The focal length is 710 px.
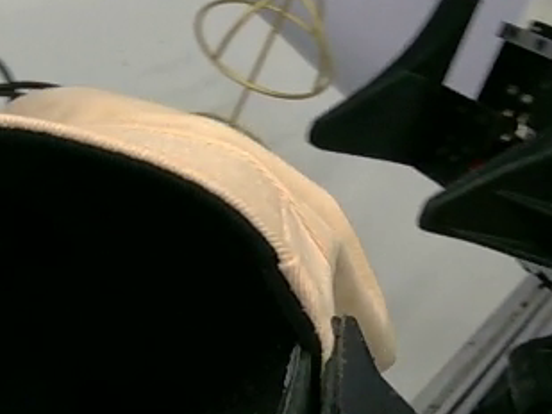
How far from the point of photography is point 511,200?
297mm

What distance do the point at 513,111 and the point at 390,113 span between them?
0.07 m

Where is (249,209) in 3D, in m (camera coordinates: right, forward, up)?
(-0.004, 0.119, -0.001)

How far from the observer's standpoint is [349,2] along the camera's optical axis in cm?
102.2

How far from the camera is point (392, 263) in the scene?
834 millimetres

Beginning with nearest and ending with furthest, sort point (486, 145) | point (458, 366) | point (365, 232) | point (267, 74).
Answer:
1. point (486, 145)
2. point (458, 366)
3. point (365, 232)
4. point (267, 74)

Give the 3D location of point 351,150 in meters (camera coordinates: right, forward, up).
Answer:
(0.040, 0.370, 0.029)

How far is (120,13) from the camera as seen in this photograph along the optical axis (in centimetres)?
93.5

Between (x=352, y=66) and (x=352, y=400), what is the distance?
3.290ft

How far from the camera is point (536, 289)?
0.90 metres

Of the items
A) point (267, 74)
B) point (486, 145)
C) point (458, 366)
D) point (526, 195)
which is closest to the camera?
point (526, 195)

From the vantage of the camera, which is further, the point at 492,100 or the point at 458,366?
the point at 458,366

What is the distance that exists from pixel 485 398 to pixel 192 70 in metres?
0.54

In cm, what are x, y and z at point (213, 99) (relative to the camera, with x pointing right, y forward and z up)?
(-7.5, 89.9, 13.4)

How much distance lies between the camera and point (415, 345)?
768 mm

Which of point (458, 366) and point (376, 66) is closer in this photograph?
point (458, 366)

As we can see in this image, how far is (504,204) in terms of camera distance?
0.30 metres

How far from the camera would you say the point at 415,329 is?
2.564 ft

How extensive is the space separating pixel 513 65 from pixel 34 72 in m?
0.60

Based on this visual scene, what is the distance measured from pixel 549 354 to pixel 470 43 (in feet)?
1.51

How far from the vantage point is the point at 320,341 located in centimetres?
11.9

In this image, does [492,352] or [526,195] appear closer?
[526,195]

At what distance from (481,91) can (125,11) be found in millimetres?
661
